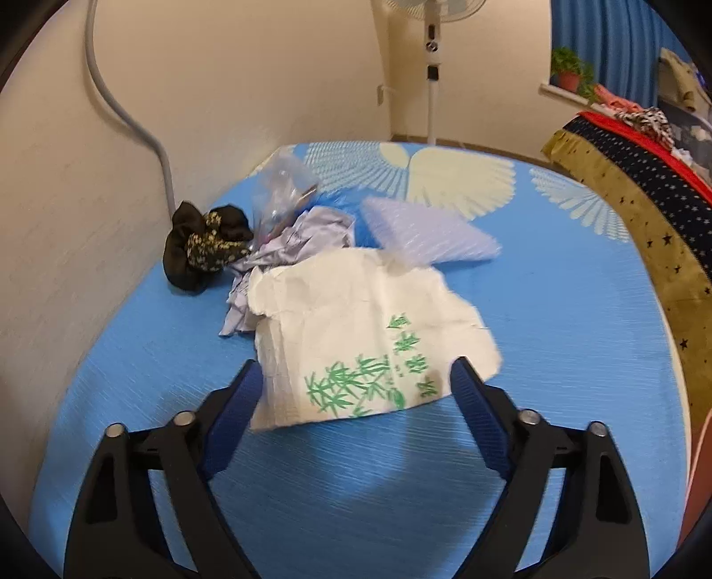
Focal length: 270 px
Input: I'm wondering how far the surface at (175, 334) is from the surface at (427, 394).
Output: 16.0 centimeters
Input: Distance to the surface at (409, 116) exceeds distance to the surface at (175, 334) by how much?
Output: 97.9 centimeters
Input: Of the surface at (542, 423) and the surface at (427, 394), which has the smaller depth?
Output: the surface at (542, 423)
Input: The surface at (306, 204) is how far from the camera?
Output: 18.6 centimeters
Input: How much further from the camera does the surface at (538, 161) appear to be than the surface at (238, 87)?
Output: 83.3 centimeters
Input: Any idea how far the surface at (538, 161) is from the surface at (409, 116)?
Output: 71.5 centimeters
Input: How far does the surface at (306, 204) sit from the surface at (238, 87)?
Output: 22.5 centimeters
